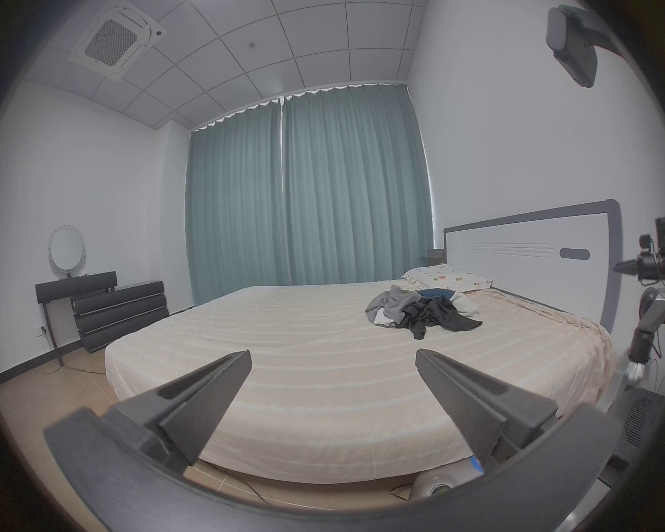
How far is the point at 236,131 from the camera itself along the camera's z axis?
198.2cm

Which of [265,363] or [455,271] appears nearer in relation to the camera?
[265,363]

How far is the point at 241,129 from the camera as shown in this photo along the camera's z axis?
196.9 centimetres

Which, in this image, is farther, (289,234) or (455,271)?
(289,234)

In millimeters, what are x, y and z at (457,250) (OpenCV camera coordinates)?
(1049, -129, 1317)

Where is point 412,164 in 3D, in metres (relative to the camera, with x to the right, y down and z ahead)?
(0.928, -1.162, 1.789)

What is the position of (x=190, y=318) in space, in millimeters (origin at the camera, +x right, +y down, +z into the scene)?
(-812, 303, 846)

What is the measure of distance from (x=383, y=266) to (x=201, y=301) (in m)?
2.56

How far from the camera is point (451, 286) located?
38.50 inches

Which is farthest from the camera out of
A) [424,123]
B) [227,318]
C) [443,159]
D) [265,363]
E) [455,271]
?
[424,123]

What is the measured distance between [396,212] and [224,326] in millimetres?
1872

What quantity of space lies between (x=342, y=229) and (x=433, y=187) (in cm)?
111.5

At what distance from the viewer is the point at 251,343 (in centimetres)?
61.2

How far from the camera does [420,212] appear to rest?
6.041ft

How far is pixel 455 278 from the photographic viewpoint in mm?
1005

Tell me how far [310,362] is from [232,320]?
57.4 centimetres

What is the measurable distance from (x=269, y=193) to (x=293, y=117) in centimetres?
106.6

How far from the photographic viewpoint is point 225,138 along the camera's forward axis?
201.0cm

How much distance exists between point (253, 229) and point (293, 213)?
1.816 ft

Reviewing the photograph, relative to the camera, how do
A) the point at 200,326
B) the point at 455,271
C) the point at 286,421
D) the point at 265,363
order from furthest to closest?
the point at 455,271, the point at 200,326, the point at 265,363, the point at 286,421

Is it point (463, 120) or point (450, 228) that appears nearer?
point (463, 120)

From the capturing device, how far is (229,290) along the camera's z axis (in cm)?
218.8

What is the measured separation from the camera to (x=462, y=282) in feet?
3.19
